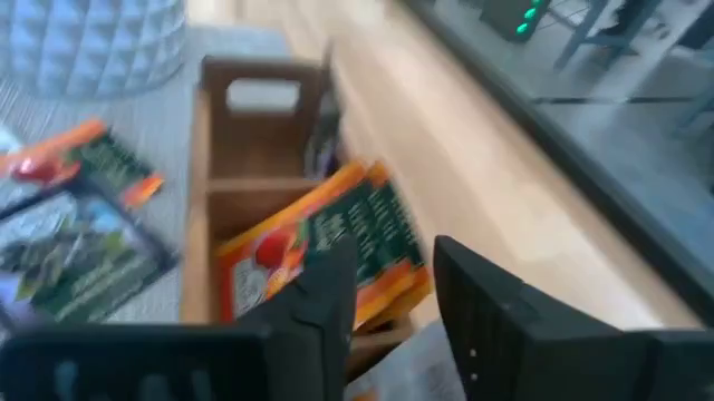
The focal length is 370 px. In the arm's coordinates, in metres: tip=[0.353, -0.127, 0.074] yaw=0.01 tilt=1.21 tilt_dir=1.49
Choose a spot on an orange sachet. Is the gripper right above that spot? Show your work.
Orange sachet: at (379, 227)
Spot straight below the gripper: (371, 305)
Gap right in the picture ≈ 0.001 m
Gap up in the picture ≈ 0.027 m
Picture right, in the arm's axes = (cos(yaw), sin(yaw)) = (cos(0.01), sin(0.01)) = (1.000, 0.010)
Picture up, in the arm's axes = (-sin(yaw), cos(yaw)) = (-0.010, 1.000)
Move = gap right × picture right + gap up × picture up = 0.001 × (1.000, 0.010) + 0.027 × (-0.010, 1.000) = (0.001, 0.027) m
Goal = tip + move = (0.353, -0.127) + (0.001, 0.027) = (0.354, -0.100) m
Distance to move = √(0.001² + 0.027²) = 0.027 m
Lined up (within 0.02 m)? 0.027 ≥ 0.02, so no
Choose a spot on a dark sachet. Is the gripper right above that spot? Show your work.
Dark sachet: at (325, 124)
Spot straight below the gripper: (371, 305)
Gap right in the picture ≈ -0.023 m
Gap up in the picture ≈ 0.102 m
Picture right, in the arm's axes = (cos(yaw), sin(yaw)) = (cos(0.01), sin(0.01)) = (1.000, 0.010)
Picture up, in the arm's axes = (-sin(yaw), cos(yaw)) = (-0.010, 1.000)
Move = gap right × picture right + gap up × picture up = -0.023 × (1.000, 0.010) + 0.102 × (-0.010, 1.000) = (-0.024, 0.102) m
Goal = tip + move = (0.353, -0.127) + (-0.024, 0.102) = (0.329, -0.025) m
Distance to move = √((-0.024)² + 0.102²) = 0.105 m
Lined up (within 0.02 m)? 0.105 ≥ 0.02, so no
